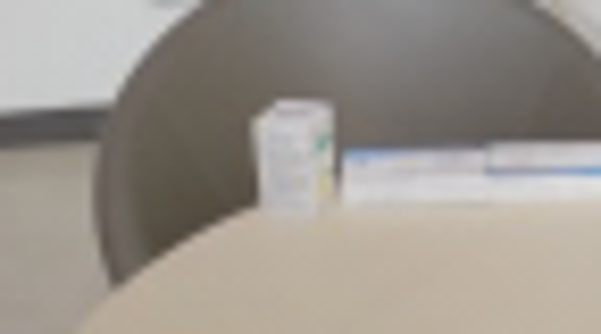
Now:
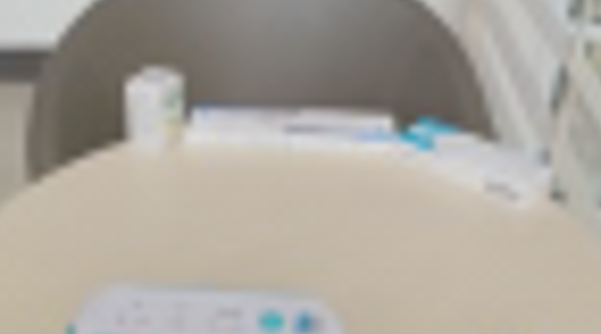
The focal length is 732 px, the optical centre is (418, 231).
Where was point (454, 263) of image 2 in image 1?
out of view
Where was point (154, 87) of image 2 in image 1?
[297, 125]
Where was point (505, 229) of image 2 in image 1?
out of view
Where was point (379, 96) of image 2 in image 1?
[514, 123]
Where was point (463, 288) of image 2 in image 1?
out of view
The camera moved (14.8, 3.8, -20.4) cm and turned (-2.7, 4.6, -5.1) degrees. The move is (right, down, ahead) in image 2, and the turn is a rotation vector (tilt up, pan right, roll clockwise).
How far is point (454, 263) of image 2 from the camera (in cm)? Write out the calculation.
In image 1: out of view, so can't triangulate
Depth ≈ 62.4 cm
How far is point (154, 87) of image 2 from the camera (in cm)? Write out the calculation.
In image 1: (297, 125)
Lens distortion: too large to triangulate
Depth ≈ 69.0 cm
